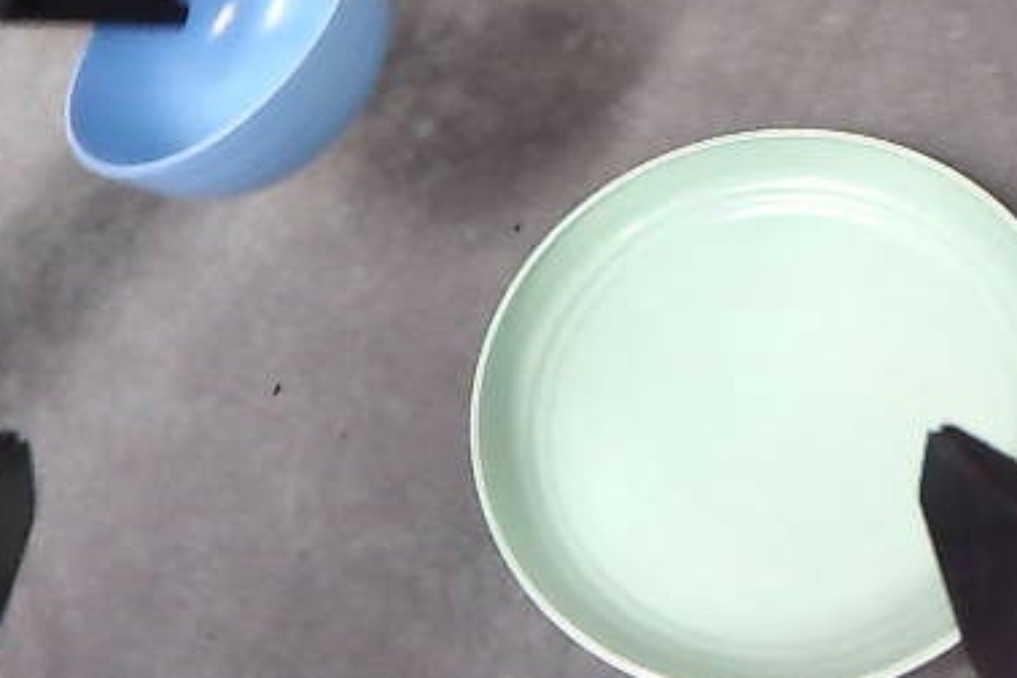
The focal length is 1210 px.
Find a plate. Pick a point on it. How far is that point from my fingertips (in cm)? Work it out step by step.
Where the fingertips would meet: pixel (486, 467), depth ≈ 12.3 cm
Plate: pixel (781, 410), depth ≈ 40.5 cm
Ahead = object depth − fingertip depth = 40.5 − 12.3 = 28.2 cm
Right of the fingertips ≈ 10.1 cm
Down from the fingertips ≈ 4.8 cm
Straight-line distance = √(ahead² + right² + down²) = √(28.2² + 10.1² + 4.8²) = 30.3 cm
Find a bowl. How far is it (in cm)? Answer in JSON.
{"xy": [240, 47], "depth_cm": 51.0}
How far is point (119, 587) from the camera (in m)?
0.480
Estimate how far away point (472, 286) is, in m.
0.490
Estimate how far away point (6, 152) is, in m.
0.668
